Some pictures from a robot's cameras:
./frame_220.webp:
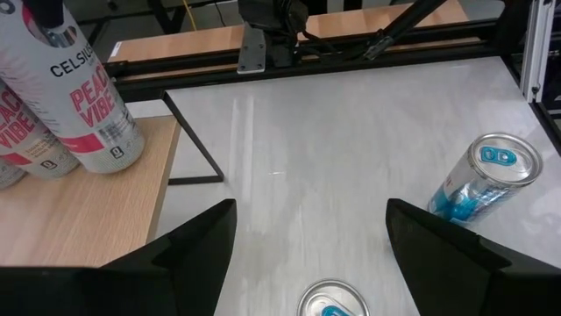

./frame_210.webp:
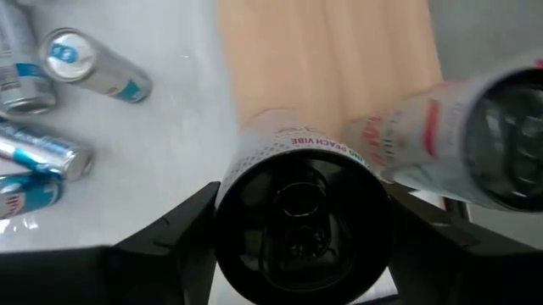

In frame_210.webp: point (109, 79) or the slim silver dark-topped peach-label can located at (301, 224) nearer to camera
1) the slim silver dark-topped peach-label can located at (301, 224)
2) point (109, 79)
1
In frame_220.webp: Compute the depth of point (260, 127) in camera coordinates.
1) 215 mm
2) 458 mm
2
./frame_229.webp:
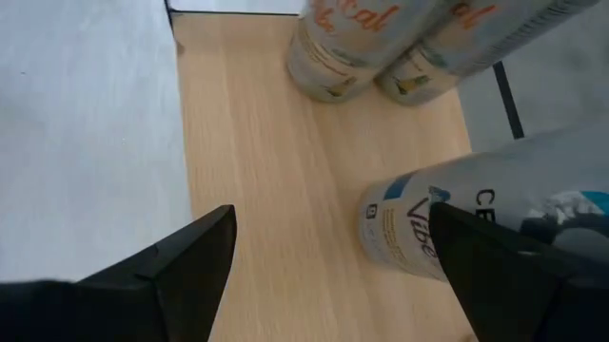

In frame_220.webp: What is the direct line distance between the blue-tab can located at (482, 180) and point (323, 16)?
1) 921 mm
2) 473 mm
2
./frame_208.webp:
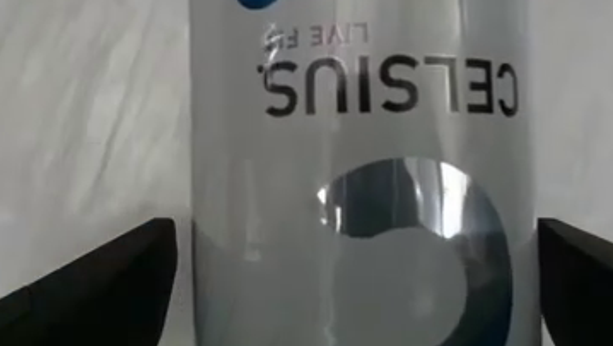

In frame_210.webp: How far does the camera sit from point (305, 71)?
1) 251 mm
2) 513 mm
1
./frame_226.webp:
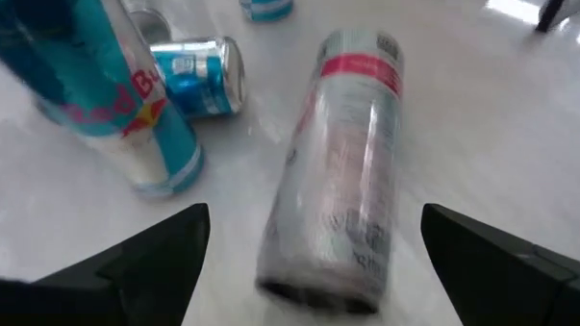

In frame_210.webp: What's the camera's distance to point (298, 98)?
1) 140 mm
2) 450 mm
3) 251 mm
3
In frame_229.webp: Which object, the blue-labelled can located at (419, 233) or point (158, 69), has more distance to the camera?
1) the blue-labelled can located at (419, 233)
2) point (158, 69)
2
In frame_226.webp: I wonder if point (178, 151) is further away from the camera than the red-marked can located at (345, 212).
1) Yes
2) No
1
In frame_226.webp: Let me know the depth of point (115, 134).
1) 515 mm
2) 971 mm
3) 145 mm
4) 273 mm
3
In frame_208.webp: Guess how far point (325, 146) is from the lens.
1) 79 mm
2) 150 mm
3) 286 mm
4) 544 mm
1
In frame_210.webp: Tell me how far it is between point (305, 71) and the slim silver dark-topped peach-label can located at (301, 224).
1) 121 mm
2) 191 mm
2
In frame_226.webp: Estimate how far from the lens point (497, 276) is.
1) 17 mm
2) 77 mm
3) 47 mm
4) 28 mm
2
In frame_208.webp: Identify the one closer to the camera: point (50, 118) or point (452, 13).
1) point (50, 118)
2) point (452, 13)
2
